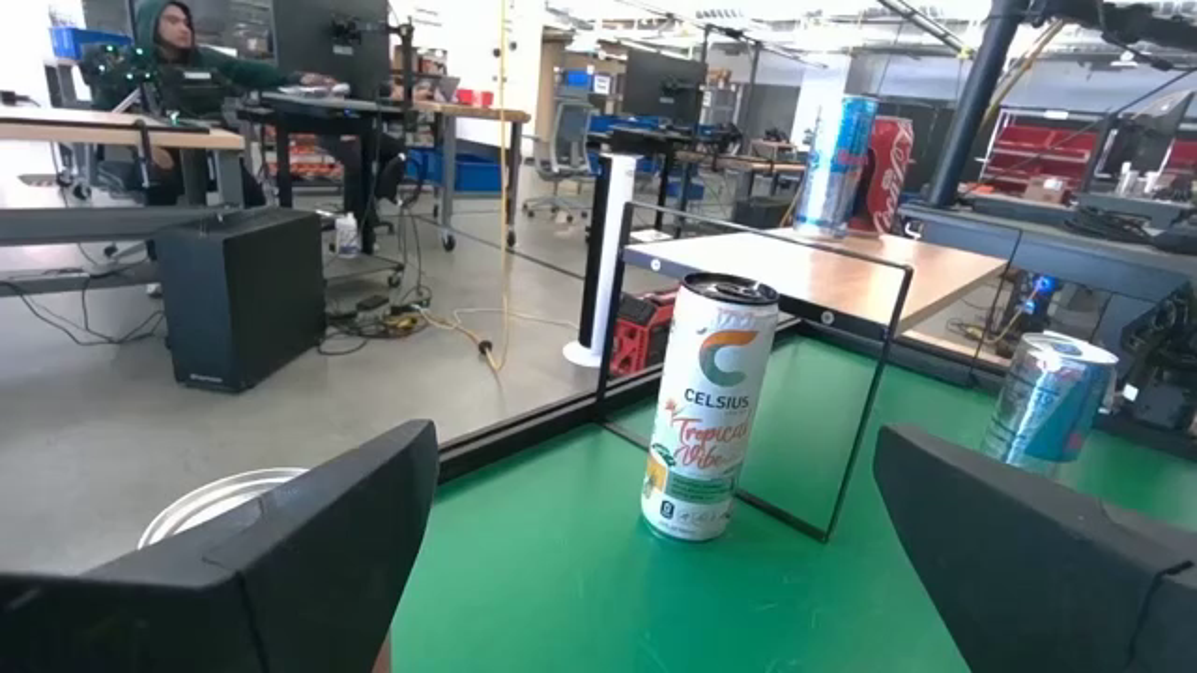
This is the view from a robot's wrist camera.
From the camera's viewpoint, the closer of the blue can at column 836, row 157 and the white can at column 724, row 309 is the white can.
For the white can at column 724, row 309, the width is 5.5 cm.
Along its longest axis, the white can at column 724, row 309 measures 15.9 cm.
